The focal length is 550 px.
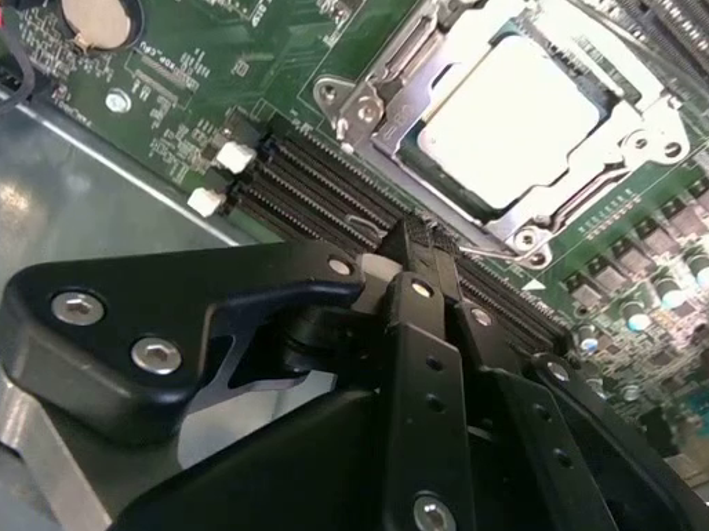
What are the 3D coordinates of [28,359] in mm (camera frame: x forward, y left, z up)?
(67, 39, -11)

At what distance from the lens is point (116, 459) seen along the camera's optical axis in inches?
2.64

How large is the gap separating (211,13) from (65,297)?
0.119 metres

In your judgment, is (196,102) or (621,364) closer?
(196,102)

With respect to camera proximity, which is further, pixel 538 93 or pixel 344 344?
pixel 538 93

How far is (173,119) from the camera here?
183 millimetres

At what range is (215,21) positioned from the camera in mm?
164

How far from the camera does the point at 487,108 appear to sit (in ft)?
0.524

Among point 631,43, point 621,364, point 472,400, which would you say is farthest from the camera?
point 621,364

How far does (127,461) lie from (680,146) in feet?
0.571

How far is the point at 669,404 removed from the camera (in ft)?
0.757

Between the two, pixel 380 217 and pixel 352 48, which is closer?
pixel 352 48

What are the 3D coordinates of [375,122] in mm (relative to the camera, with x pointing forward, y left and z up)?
(169, -7, 44)

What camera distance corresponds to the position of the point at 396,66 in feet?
0.519

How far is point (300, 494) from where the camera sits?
6.5cm

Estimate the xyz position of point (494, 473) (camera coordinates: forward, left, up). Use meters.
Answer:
(0.082, -0.022, -0.032)

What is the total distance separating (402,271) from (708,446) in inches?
7.20

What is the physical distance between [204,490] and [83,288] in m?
0.033

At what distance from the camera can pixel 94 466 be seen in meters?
0.065

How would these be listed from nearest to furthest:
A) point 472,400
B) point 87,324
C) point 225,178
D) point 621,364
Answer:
point 87,324 → point 472,400 → point 225,178 → point 621,364

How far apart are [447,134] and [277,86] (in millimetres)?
55

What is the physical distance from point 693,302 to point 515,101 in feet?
0.360

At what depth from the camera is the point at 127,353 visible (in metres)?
0.069
